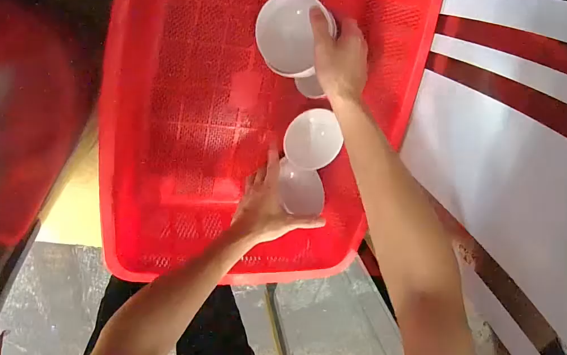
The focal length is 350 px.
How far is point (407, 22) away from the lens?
1.474ft

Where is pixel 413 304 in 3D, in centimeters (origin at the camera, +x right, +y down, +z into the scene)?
(12.6, 12.3, 30.4)

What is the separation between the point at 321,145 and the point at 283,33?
0.222 metres

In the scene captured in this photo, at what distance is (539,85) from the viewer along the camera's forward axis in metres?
0.284

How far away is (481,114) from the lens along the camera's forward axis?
36.2cm

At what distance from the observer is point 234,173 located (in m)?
0.621

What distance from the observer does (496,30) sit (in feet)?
1.108

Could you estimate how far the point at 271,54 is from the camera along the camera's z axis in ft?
1.664

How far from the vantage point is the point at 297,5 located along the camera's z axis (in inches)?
18.50

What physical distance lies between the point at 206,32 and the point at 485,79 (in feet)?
1.340

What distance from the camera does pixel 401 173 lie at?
1.171 feet

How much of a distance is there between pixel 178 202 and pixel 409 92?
428 mm

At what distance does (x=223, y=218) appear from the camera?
62.7 cm

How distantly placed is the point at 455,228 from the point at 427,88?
211 millimetres

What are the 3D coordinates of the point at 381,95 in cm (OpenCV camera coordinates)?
(14.9, -12.4, 50.2)

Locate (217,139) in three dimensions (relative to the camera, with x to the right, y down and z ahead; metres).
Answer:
(-0.114, -0.066, 0.584)
